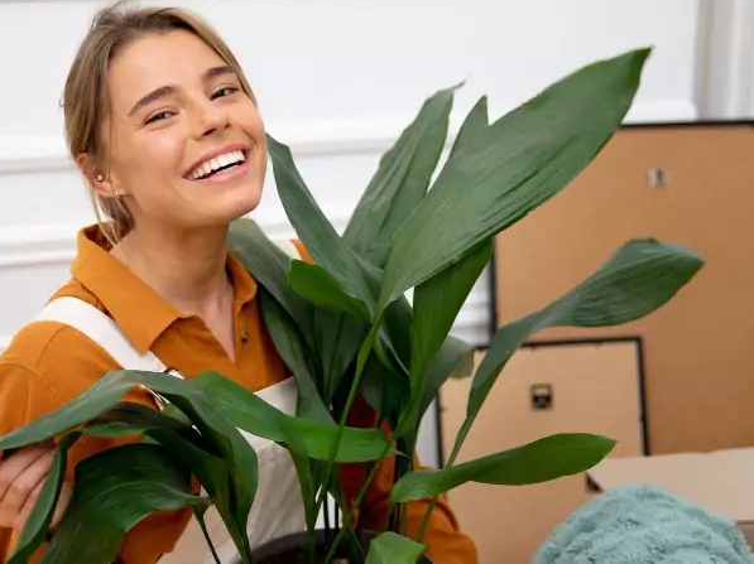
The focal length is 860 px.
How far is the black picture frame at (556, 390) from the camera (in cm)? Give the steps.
Edge pixels: (439, 401), (644, 394)
Real size ≈ 32.2 cm
Apparent size = √((644 - 439)² + (401 - 394)²) = 205 px
Depth = focal length · real size / apparent size = 860 · 32.2 / 205 = 135.1 cm
